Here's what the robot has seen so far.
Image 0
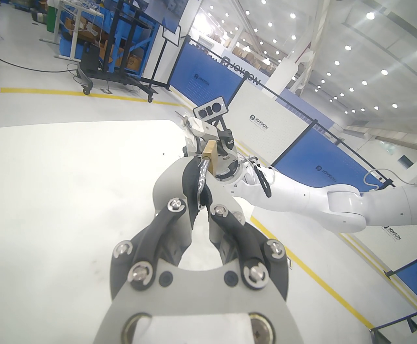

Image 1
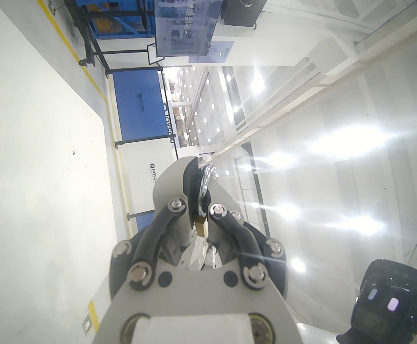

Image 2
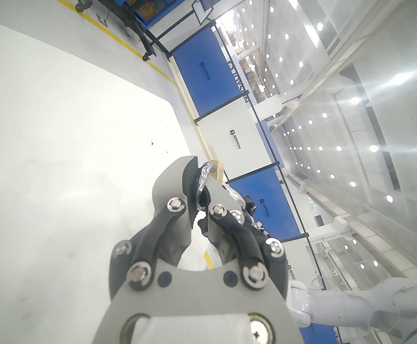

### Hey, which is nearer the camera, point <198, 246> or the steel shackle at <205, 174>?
the steel shackle at <205, 174>

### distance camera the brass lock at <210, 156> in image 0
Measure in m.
0.15 m

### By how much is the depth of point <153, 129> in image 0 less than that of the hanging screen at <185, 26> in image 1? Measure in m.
1.33 m

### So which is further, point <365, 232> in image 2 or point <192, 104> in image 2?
point <365, 232> in image 2

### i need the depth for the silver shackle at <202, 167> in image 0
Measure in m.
0.13 m

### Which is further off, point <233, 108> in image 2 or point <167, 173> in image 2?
point <233, 108> in image 2

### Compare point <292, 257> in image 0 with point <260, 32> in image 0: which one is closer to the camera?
point <292, 257> in image 0

